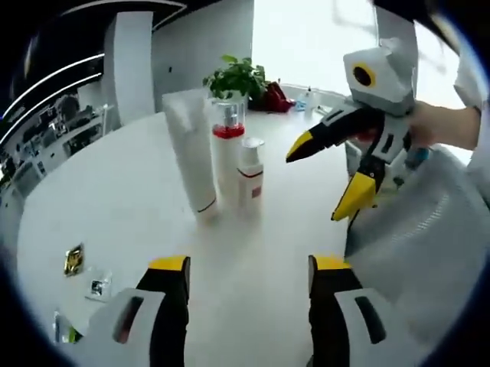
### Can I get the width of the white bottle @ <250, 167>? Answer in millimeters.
31 millimeters or so.

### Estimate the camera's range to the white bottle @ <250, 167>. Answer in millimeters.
Its depth is about 197 millimeters.

